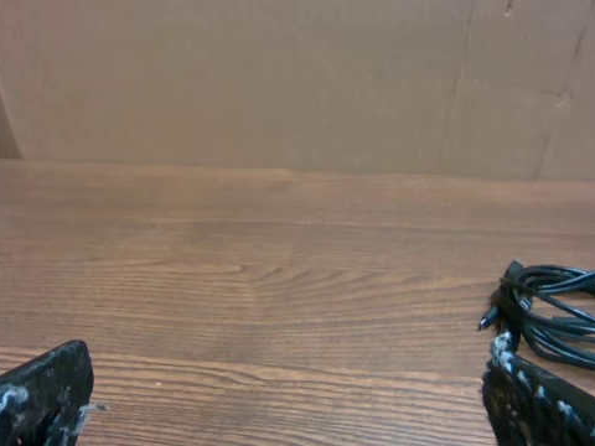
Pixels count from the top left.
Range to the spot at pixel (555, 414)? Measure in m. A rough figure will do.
Approx. 0.07 m
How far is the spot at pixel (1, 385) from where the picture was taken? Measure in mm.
Approx. 68 mm
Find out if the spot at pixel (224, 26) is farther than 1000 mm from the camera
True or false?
False
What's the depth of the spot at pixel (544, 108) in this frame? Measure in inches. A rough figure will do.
Approx. 22 in
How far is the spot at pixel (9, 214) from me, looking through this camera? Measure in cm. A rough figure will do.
Approx. 50 cm
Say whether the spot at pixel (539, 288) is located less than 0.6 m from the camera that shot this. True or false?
True
